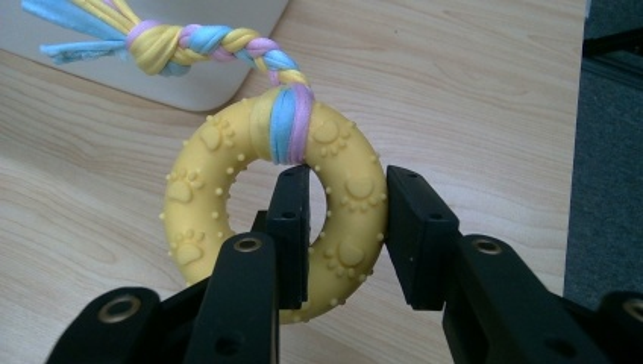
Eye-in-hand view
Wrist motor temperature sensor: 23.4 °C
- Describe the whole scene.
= A yellow ring toy with raised paw prints and small bumps lies on a light wood-grain table, with a braided pink, blue and yellow fabric rope tied to it. Two black gripper jaws reach in from the bottom, on either side of one part of the ring. Part of a pale, rounded-corner object is at the top left, and a dark blue-grey floor shows on the right.
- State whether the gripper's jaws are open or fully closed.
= Open
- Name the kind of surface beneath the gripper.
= A light wood-grain tabletop
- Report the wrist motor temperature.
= The wrist motor temperature is 23.4 °C.
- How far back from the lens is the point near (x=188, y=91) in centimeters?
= 24.0
